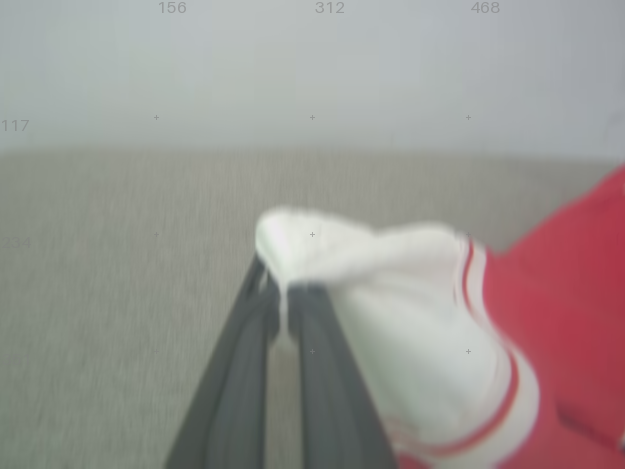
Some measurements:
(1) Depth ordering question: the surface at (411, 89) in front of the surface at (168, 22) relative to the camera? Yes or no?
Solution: No
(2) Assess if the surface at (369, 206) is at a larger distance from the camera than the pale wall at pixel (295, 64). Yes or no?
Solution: No
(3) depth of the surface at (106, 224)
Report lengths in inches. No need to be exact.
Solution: 10 in
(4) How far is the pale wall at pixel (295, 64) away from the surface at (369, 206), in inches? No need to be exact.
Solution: 12 in
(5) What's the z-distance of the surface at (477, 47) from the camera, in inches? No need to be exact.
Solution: 20 in
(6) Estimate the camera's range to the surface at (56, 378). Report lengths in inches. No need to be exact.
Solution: 7 in
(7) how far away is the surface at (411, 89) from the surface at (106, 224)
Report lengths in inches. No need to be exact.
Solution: 20 in
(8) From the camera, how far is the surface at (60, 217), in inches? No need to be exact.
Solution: 10 in
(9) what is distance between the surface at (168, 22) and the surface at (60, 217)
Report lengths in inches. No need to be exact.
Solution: 13 in
